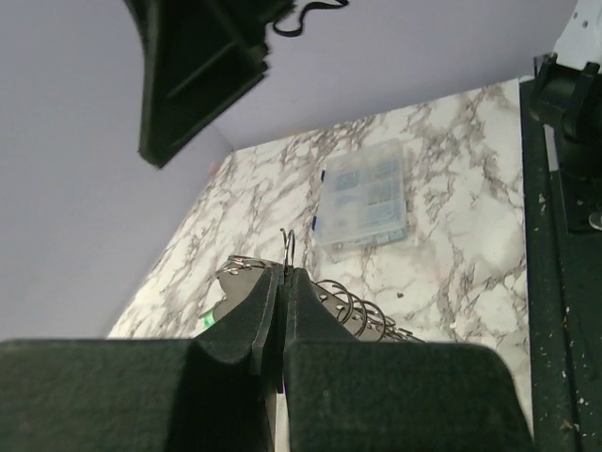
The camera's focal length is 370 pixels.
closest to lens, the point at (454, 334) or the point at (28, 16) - the point at (454, 334)
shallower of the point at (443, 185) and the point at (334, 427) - the point at (334, 427)
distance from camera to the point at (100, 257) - 72.8 centimeters
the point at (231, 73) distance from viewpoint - 21.0 centimeters
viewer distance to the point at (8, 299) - 59.8 centimeters
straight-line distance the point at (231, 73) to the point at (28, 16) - 68.6 centimeters
